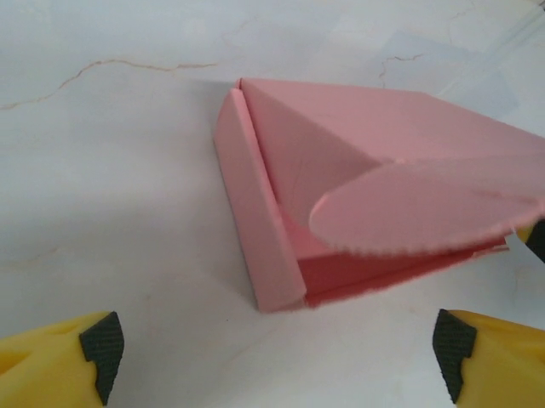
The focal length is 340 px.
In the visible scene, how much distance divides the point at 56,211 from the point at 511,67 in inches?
20.25

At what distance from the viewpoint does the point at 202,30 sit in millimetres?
221

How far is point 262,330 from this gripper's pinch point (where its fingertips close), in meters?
0.069

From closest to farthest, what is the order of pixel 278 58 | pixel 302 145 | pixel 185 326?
pixel 302 145, pixel 185 326, pixel 278 58

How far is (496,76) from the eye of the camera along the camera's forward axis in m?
0.393

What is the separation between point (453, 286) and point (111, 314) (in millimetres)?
211

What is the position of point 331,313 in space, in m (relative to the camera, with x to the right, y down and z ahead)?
(0.031, 0.058, 0.176)

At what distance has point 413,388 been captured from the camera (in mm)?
178

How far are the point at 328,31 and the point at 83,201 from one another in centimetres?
23.7

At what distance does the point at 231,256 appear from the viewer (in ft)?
0.544

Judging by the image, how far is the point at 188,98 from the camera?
19.4 centimetres

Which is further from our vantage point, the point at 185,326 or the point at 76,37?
the point at 76,37

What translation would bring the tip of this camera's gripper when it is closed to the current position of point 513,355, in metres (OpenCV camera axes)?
(0.046, -0.005, -0.029)

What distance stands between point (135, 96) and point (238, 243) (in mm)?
97

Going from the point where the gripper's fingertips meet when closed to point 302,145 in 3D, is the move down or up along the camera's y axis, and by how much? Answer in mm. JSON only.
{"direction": "up", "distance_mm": 56}

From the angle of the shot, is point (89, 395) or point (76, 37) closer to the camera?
point (89, 395)

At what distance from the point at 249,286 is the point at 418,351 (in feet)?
0.352

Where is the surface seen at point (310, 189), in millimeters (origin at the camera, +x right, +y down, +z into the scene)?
(13, -5, 120)

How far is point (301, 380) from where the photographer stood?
155 millimetres

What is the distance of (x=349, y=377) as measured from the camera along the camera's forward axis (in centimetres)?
16.5

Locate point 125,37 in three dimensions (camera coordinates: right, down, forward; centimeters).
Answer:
(-8.6, -9.7, 19.3)

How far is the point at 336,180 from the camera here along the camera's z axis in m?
0.108

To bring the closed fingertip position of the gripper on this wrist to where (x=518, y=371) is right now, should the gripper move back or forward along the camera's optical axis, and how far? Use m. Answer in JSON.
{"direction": "back", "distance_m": 0.030}

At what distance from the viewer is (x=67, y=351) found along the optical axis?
7.2 centimetres

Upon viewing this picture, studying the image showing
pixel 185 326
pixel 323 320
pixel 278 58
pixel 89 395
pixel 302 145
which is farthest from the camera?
pixel 278 58

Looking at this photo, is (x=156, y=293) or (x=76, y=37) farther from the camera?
(x=76, y=37)

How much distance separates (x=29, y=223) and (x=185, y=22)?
0.515 feet
